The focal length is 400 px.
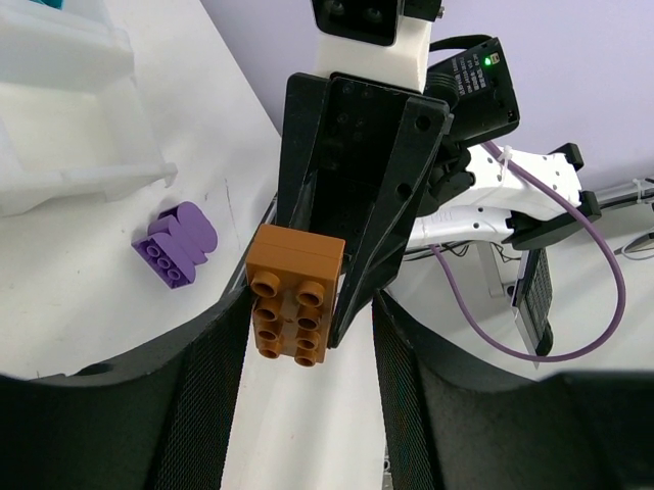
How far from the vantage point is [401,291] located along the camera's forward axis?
3.655 ft

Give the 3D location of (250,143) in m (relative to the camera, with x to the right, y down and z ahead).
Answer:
(-0.119, -0.166, 0.636)

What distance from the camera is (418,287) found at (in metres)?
1.104

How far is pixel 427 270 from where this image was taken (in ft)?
3.493

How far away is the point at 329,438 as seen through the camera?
0.630m

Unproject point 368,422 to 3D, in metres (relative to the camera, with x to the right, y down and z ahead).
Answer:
(0.082, 0.334, 0.761)

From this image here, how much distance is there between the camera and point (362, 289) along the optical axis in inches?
7.78

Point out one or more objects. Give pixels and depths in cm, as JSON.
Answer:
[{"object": "lego", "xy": [297, 296], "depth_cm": 13.7}]

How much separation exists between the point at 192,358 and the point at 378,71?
0.170 meters

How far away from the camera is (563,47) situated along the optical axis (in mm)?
599

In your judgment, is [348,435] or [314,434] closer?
[314,434]

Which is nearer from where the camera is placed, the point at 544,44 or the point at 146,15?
the point at 146,15

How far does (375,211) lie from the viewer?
7.55 inches

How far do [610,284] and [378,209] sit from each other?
102.6 cm

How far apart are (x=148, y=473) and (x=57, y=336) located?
29.8cm

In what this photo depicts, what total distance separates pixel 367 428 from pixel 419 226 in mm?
444

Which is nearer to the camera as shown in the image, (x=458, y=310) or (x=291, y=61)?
(x=291, y=61)

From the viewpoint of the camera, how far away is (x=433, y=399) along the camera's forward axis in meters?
0.066
